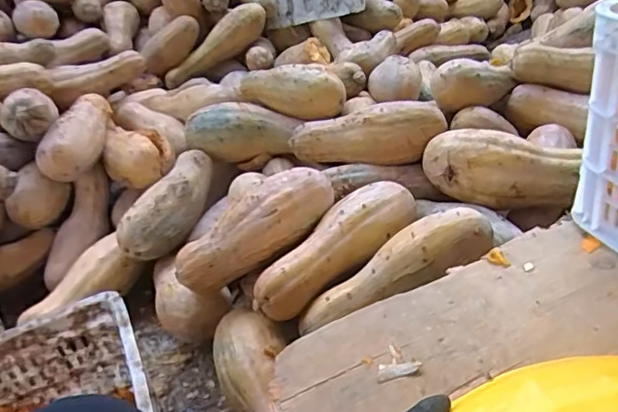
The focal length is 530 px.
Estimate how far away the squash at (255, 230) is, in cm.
94.4
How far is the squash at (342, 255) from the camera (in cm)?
93.4
